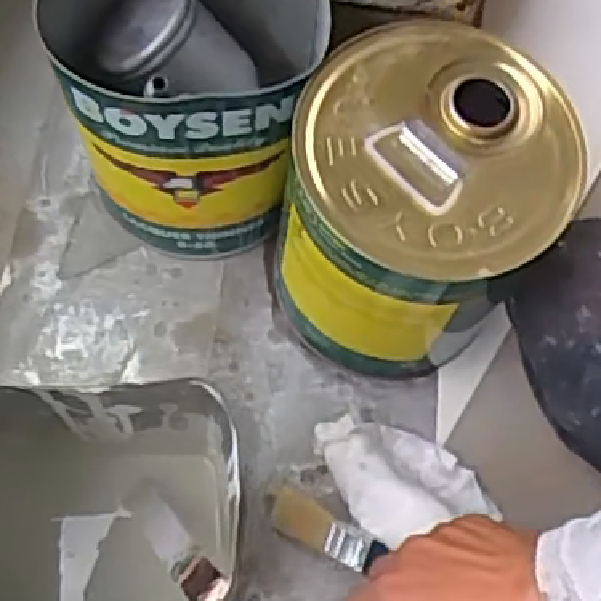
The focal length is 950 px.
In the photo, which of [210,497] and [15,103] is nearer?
[210,497]

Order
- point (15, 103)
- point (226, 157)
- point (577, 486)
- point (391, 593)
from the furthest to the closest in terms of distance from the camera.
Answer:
point (15, 103) > point (577, 486) > point (226, 157) > point (391, 593)

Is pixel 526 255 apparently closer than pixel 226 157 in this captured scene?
Yes

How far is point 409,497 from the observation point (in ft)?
2.008

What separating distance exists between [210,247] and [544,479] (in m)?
0.282

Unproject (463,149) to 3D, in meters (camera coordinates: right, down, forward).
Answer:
(0.092, -0.085, 0.534)

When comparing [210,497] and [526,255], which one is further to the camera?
[210,497]

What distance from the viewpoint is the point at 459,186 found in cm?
52.1

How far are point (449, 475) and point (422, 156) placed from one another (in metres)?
0.238

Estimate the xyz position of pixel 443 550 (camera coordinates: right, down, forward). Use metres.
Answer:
(0.072, 0.125, 0.494)

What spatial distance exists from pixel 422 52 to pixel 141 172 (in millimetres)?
191

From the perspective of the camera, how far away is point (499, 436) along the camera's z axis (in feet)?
2.174

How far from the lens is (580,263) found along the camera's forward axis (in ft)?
1.936

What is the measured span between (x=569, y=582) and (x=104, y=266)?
15.87 inches

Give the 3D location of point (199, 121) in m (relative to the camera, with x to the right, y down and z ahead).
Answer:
(-0.059, -0.104, 0.543)

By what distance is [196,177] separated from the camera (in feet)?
1.961

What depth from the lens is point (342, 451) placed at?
2.063 ft

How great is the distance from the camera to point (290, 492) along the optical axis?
0.651m

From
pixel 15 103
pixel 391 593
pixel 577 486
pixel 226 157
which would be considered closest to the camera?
pixel 391 593

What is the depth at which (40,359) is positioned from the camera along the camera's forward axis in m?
0.675

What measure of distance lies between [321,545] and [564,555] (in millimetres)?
223

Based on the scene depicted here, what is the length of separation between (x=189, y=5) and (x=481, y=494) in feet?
1.239

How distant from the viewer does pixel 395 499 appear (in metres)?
0.613
